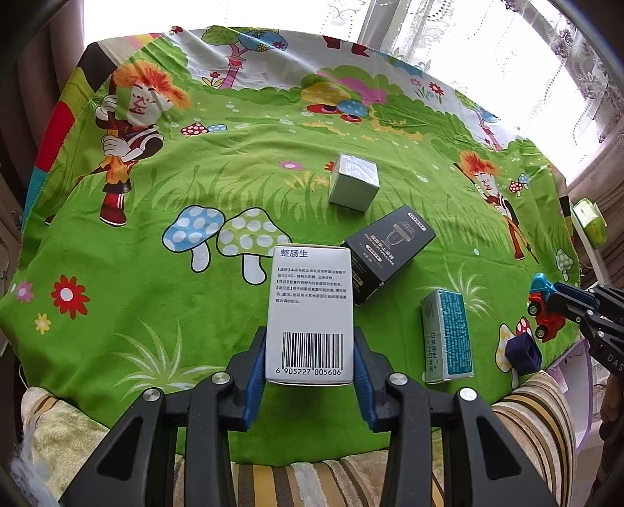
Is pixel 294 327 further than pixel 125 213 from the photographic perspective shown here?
No

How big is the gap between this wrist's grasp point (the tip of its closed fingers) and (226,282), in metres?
0.069

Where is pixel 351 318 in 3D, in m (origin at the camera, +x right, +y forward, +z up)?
(0.020, 0.108, -0.022)

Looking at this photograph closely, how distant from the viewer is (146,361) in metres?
0.117

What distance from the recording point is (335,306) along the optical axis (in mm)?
110

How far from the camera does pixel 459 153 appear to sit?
37.3 cm

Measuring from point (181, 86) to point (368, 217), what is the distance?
32.9 centimetres

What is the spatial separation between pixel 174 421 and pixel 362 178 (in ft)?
0.704

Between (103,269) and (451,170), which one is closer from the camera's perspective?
(103,269)

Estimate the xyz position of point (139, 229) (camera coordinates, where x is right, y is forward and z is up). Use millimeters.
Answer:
(-137, 158, 32)

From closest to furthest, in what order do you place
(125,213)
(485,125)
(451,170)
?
(125,213) → (451,170) → (485,125)

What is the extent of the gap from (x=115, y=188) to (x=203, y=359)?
17.3 centimetres

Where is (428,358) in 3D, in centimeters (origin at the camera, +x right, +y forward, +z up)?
(9.2, 15.8, -6.8)

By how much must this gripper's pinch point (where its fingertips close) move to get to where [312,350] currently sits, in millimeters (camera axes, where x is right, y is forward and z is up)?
(2, -30, 0)

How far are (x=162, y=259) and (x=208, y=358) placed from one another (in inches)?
3.15

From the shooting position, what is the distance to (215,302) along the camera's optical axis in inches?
6.00

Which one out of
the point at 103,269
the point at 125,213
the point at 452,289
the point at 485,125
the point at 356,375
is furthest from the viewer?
the point at 485,125

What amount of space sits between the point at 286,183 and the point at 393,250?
0.414ft

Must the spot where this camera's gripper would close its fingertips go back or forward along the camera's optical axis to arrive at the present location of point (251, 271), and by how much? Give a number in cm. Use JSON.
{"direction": "forward", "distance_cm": 4.0}

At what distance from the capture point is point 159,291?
142mm

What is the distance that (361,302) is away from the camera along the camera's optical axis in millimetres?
168

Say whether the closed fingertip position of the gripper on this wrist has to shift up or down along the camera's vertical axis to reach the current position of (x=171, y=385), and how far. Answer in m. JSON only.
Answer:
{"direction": "down", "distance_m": 0.036}

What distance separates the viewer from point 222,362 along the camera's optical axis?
134 mm

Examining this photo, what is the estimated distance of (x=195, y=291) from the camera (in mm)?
151

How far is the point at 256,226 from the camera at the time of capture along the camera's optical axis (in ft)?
0.624

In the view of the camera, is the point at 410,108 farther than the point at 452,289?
Yes
